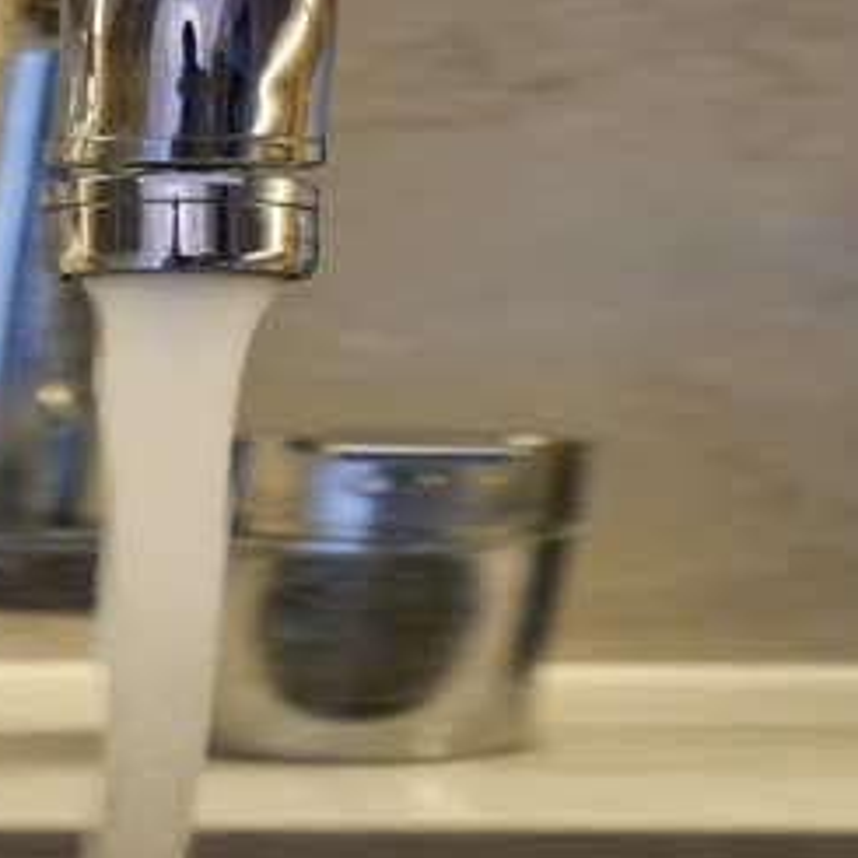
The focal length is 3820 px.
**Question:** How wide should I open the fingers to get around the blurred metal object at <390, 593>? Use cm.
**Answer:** Approx. 6.0 cm

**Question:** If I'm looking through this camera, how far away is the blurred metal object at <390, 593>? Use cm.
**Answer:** Approx. 49.1 cm

